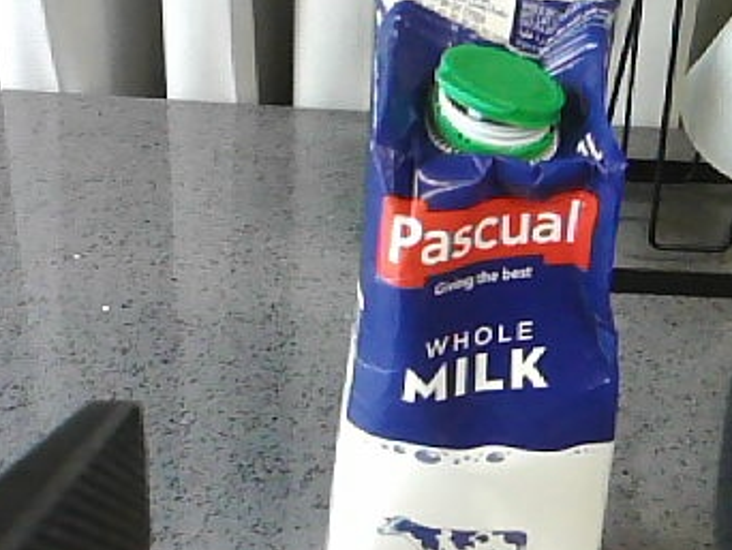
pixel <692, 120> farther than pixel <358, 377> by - 24.9 centimetres.
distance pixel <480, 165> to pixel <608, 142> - 2.9 centimetres.
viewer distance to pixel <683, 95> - 50.9 centimetres.
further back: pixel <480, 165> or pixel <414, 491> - Pixel <414, 491>.
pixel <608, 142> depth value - 22.7 centimetres.
